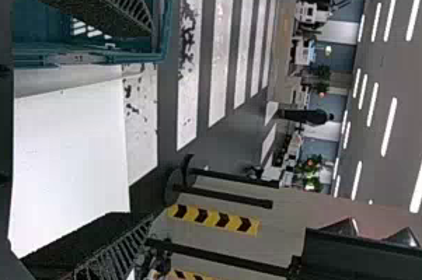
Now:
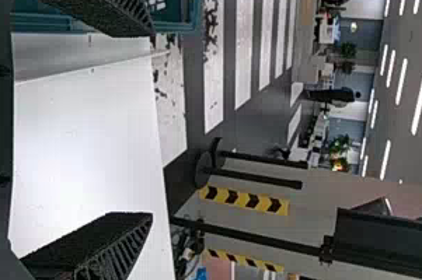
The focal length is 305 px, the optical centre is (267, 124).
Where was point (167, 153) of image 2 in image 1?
[136, 169]
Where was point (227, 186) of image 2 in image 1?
[197, 205]
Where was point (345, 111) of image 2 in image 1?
[319, 131]
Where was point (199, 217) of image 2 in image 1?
[167, 237]
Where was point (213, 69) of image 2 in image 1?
[188, 86]
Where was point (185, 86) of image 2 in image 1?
[158, 102]
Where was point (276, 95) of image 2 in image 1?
[251, 114]
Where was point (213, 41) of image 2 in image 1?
[189, 59]
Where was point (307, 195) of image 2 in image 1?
[278, 215]
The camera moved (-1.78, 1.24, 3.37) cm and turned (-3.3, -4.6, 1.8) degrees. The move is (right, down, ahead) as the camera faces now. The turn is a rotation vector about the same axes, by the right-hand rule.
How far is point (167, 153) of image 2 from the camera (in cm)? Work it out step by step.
Same point in image 1: (136, 169)
Lens distortion: small
With the camera's turn undone = (136, 169) rotated by (3.3, 4.6, -1.8) degrees = (166, 154)
Disparity in x = 166 − 167 = -1 px, too small to triangulate
Depth ≈ 208.7 cm
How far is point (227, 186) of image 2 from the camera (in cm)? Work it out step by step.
Same point in image 1: (197, 205)
Lens distortion: small
With the camera's turn undone = (197, 205) rotated by (3.3, 4.6, -1.8) degrees = (225, 187)
Disparity in x = 225 − 227 = -2 px, too small to triangulate
Depth ≈ 278.2 cm
